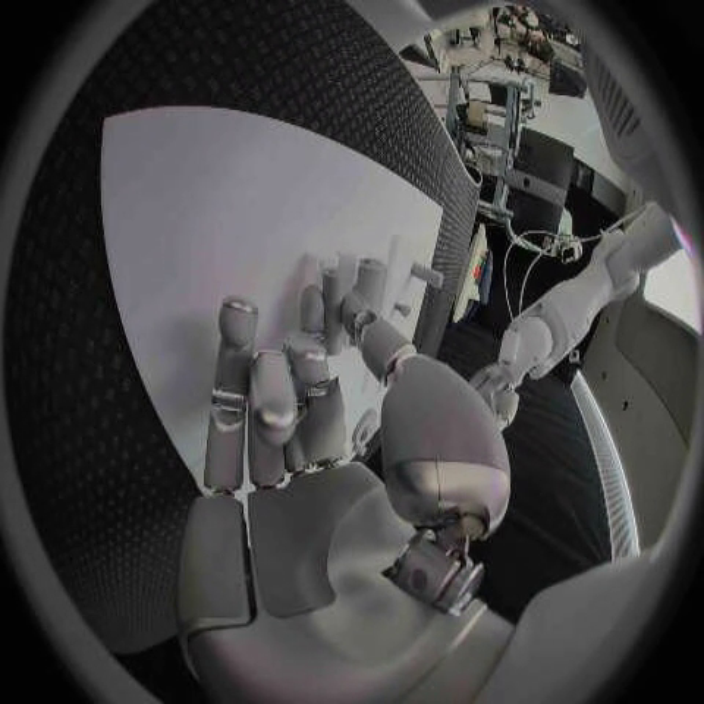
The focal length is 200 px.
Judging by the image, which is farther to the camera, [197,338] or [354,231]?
[354,231]

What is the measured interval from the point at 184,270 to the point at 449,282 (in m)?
0.55

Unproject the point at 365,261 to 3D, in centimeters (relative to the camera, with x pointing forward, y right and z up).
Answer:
(14.9, 1.6, 5.7)

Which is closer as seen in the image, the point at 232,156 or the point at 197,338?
the point at 232,156

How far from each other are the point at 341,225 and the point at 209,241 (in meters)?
0.09

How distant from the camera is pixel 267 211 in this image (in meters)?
0.09

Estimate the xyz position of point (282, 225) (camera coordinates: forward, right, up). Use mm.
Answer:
(104, -38, 60)

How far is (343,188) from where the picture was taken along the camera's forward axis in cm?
12.4

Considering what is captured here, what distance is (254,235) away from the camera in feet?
0.31

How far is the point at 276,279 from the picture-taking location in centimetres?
11.6

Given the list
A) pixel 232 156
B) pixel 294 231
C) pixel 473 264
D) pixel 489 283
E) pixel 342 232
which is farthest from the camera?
pixel 489 283

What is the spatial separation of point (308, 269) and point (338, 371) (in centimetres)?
10.2

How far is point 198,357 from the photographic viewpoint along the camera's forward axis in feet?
0.31

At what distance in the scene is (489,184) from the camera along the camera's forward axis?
126.1cm

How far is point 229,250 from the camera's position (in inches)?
3.44

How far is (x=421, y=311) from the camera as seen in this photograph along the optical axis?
36.8 cm

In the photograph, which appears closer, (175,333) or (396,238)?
(175,333)

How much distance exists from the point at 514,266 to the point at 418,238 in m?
2.26

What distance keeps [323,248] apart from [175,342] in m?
0.11

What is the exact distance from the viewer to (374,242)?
0.17 meters

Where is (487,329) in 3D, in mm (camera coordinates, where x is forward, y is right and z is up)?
(1976, 1672, 208)

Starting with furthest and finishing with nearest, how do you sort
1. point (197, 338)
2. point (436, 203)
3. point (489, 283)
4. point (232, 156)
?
point (489, 283)
point (436, 203)
point (197, 338)
point (232, 156)

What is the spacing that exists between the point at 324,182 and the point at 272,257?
54 millimetres
